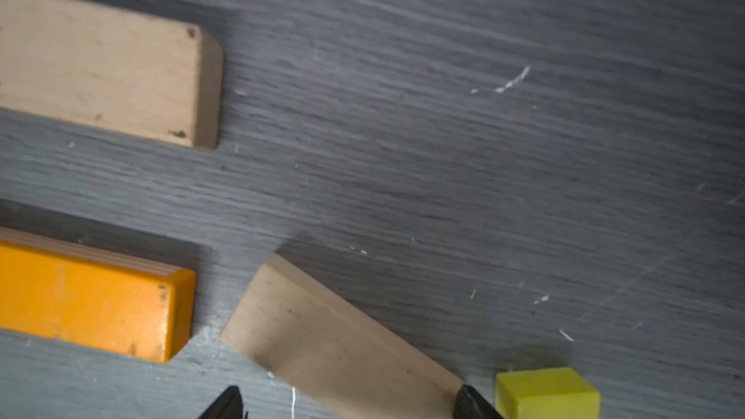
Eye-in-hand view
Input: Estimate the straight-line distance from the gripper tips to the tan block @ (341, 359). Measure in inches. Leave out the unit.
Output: 0.6
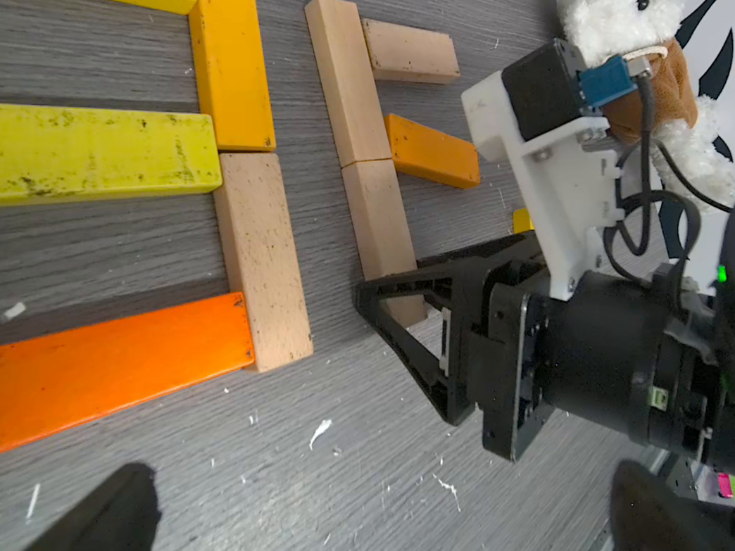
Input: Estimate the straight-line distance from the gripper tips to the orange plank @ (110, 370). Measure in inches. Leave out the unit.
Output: 4.3
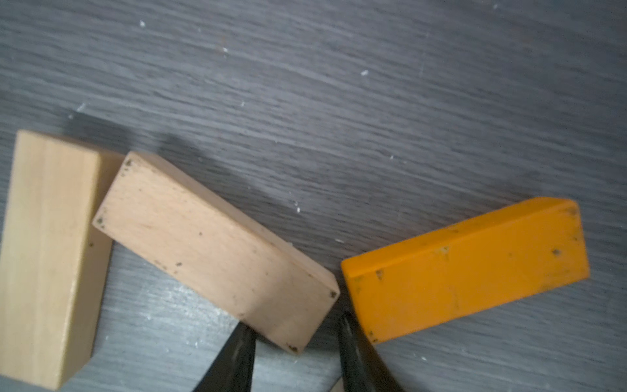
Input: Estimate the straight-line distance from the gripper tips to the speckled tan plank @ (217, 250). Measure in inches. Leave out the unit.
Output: 1.9
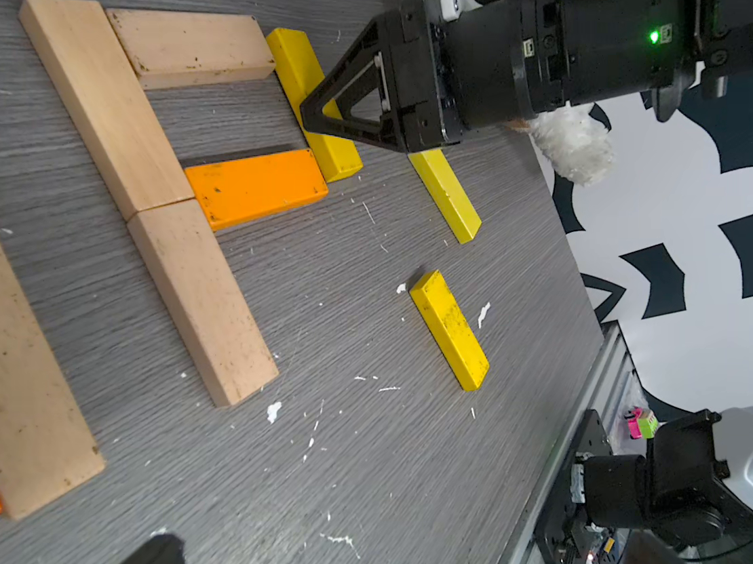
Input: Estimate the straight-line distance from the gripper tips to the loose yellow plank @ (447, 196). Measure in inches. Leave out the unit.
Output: 13.2
